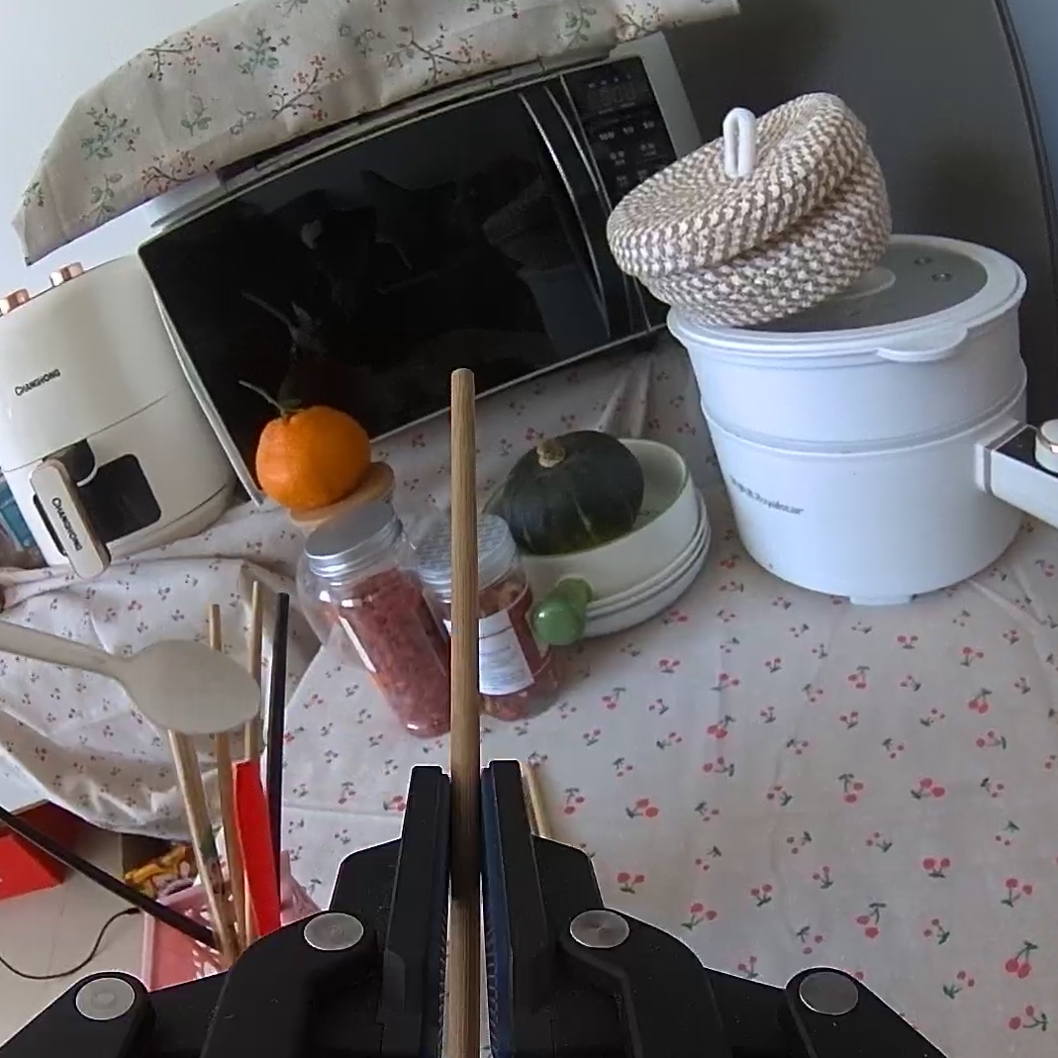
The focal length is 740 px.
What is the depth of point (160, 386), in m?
0.660
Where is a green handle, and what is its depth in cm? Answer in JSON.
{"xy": [558, 616], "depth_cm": 42.4}
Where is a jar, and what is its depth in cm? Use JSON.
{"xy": [360, 558], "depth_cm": 41.1}
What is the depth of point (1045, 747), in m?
0.282
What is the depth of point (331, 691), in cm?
56.0
